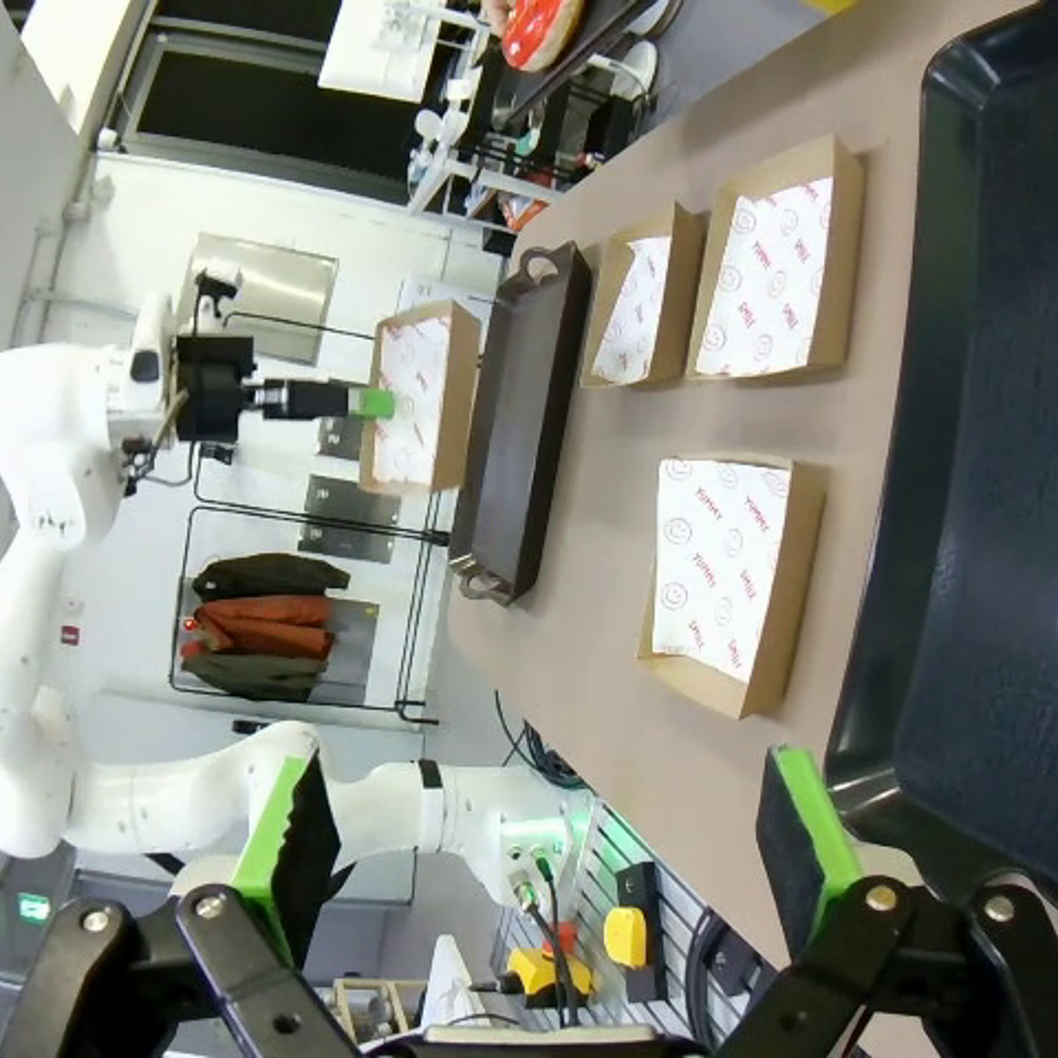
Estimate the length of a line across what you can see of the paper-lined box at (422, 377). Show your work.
Real size ≈ 15.2 cm
Edges: (408, 494), (431, 304)
Apparent size = sqrt((431 - 408)^2 + (494 - 304)^2) = 191 px
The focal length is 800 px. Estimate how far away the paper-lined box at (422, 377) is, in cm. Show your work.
Depth = focal length * real size / apparent size = 800 * 15.2 / 191 = 63.7 cm
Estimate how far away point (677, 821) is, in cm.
50.9
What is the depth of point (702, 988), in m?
0.65
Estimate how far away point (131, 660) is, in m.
3.97
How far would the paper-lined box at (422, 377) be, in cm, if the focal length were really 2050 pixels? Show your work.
Depth = focal length * real size / apparent size = 2050 * 15.2 / 191 = 163.1 cm
